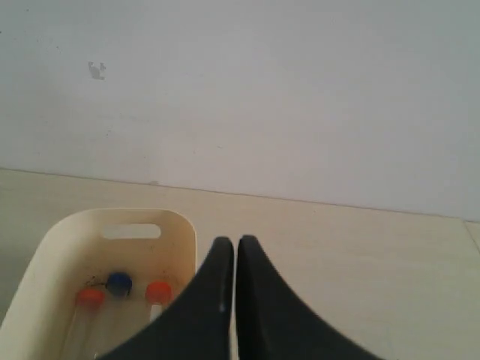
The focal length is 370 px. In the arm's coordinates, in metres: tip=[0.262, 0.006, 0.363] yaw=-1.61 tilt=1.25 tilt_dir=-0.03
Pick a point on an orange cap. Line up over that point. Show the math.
Orange cap: at (159, 290)
Where the gripper would land: below the picture
Error right in the picture ≈ -0.104 m
Error up in the picture ≈ 0.219 m
Picture right, in the arm's axes = (cos(yaw), sin(yaw)) = (cos(-1.61), sin(-1.61)) = (-0.039, -0.999)
Picture up, in the arm's axes = (-sin(yaw), cos(yaw)) = (0.999, -0.039)
Move = error right × picture right + error up × picture up = -0.104 × (-0.039, -0.999) + 0.219 × (0.999, -0.039) = (0.223, 0.095) m
Target = tip + move = (0.262, 0.006) + (0.223, 0.095) = (0.485, 0.101) m
Length of the move = √(0.223² + 0.095²) = 0.242 m
Lined up to begin with (within 0.02 m)? 0.242 ≥ 0.02, so no
